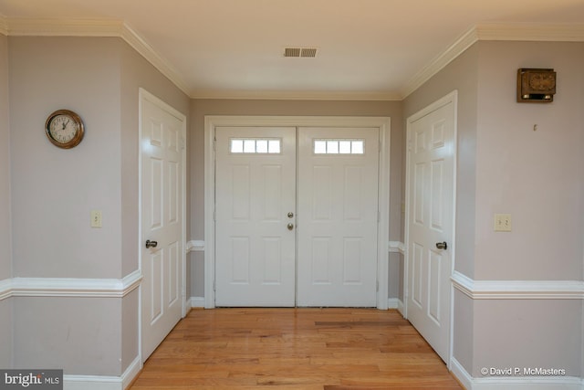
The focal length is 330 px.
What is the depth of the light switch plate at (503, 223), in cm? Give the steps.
Opposite edges: (502, 213), (502, 231)
True span ≈ 11.8 cm
Span in the image = 231 - 213 = 18 px
Depth = focal length · true span / span in the image = 330 · 11.8 / 18 = 216.3 cm
